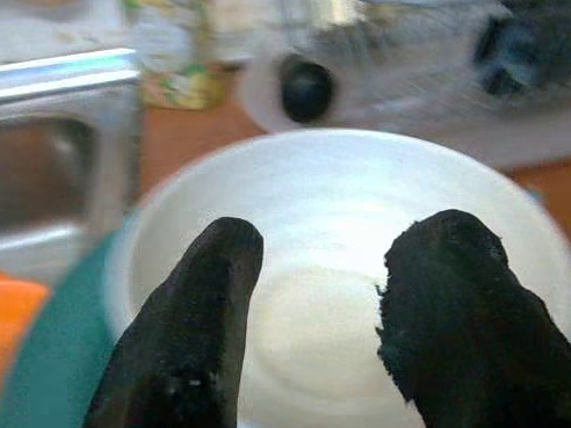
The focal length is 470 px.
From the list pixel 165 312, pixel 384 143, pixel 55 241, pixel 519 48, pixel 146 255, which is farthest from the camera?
pixel 55 241

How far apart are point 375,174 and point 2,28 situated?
46.8 centimetres

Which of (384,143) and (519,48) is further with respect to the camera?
(519,48)

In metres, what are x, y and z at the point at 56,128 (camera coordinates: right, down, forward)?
(-0.223, -0.084, 0.450)

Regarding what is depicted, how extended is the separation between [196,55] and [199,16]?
33 mm

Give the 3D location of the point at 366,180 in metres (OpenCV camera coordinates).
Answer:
(0.040, -0.017, 0.233)

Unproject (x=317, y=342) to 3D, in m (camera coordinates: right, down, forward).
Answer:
(0.014, 0.058, 0.213)

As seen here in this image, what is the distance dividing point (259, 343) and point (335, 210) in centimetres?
7.5

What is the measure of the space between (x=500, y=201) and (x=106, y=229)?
0.237 meters

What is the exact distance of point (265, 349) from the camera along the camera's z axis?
0.702 feet

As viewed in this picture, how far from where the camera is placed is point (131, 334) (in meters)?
0.068

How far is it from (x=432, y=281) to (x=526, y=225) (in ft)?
0.379

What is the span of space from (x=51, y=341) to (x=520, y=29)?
1.195 ft

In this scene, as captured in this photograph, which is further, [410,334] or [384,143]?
[384,143]

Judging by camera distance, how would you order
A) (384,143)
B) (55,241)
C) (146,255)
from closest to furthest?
1. (146,255)
2. (384,143)
3. (55,241)

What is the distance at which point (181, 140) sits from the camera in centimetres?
39.8

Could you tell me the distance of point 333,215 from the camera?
239 millimetres

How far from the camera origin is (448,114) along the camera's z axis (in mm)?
360

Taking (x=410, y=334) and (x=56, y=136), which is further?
(x=56, y=136)

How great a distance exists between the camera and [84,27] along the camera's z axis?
0.502 meters

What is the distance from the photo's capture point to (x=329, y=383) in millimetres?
199

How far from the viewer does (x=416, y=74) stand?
39.0 cm

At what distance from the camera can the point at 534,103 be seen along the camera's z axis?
377 millimetres
